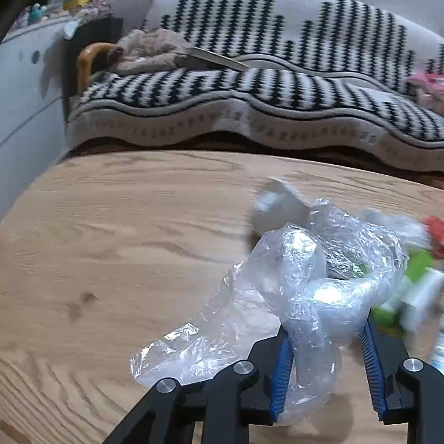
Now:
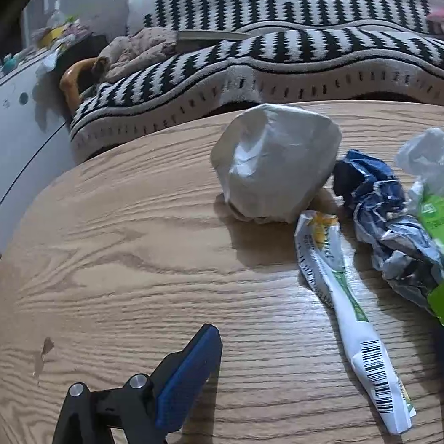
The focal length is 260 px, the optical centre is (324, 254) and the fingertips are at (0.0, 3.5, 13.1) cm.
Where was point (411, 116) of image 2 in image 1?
[364, 183]
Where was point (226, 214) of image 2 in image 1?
[243, 232]
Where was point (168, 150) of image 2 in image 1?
[191, 172]
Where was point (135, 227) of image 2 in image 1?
[174, 226]
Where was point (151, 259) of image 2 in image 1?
[195, 252]
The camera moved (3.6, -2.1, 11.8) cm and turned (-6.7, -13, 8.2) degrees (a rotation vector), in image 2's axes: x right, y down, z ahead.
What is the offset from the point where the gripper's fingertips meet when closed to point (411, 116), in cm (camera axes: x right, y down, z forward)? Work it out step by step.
Same point in image 1: (364, 183)
Lens distortion: too large to triangulate
Depth ≈ 25.2 cm
Right of the camera ≈ 9.8 cm
Down from the camera ≈ -15.7 cm
Offset = (right, down, depth) - fingertips = (9.8, -15.7, 25.2) - (0.0, 3.5, 13.1) = (9.8, -19.2, 12.1) cm
Between the fingers? no
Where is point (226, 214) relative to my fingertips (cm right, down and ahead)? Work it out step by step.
Same point in image 1: (243, 232)
Lens distortion: small
With the camera's turn undone = (243, 232) rotated by (6.7, 13, -8.2) degrees = (299, 210)
Shift in x = 299 - 226 = 73 px
Pixels from centre = 299 - 324 = -25 px
Depth = (focal length × move right - pixels from centre × move ahead) / shift = (260 × 3.6 - (-25) × 11.8) / 73 = (936 - (-295)) / 73 = 1231 / 73 = 16.9 cm
Right of the camera ≈ -6.8 cm
Down from the camera ≈ -2.8 cm
Offset = (right, down, depth) - fingertips = (-6.8, -2.8, 16.9) - (0.0, 3.5, 13.1) = (-6.8, -6.3, 3.8) cm
Between the fingers? no
